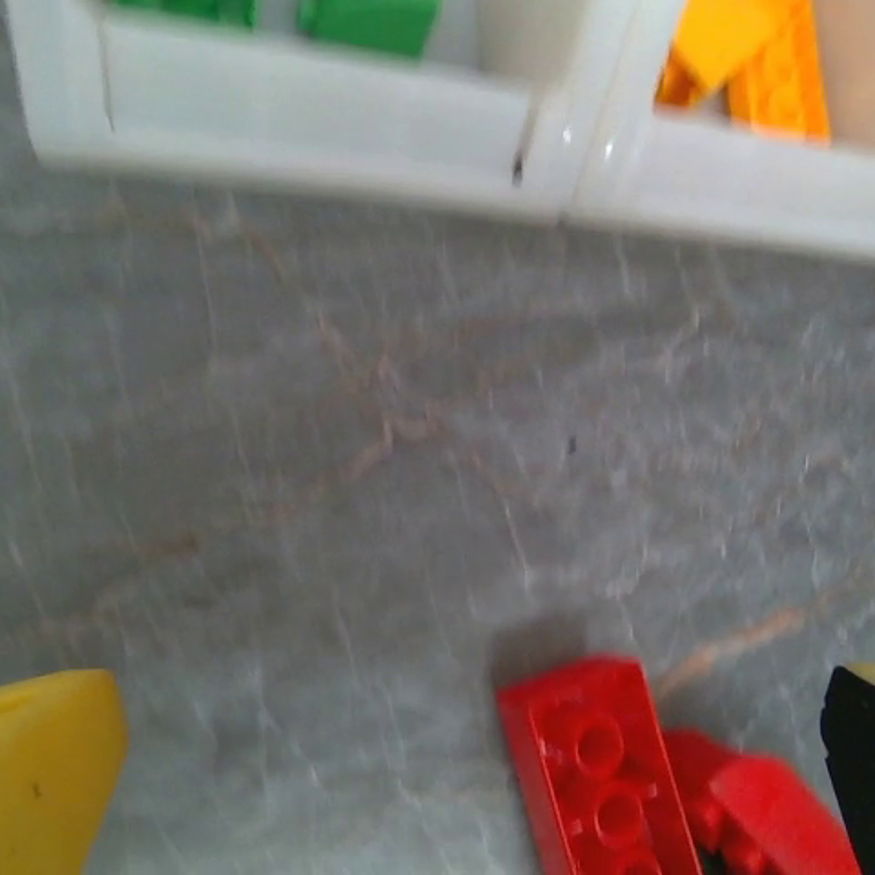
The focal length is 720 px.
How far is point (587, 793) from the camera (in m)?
0.16
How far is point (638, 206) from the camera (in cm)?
18.4
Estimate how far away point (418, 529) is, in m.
0.18
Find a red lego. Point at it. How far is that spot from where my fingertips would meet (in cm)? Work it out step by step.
Where the fingertips would meet: pixel (466, 704), depth ≈ 9.4 cm
Red lego: pixel (582, 730), depth ≈ 16.5 cm
Ahead = object depth - fingertip depth = 16.5 - 9.4 = 7.1 cm
Right of the fingertips ≈ 2.8 cm
Down from the fingertips ≈ 3.2 cm
Distance = sqrt(ahead^2 + right^2 + down^2) = sqrt(7.1^2 + 2.8^2 + 3.2^2) = 8.3 cm
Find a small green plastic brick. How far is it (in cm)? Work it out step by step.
Location: (400, 35)
Edge pixels: (303, 29), (431, 29)
Apparent size = 431 - 303 = 128 px
Physical size ≈ 3.4 cm
Distance from the camera = focal length * physical size / apparent size = 720 * 3.4 / 128 = 19.1 cm
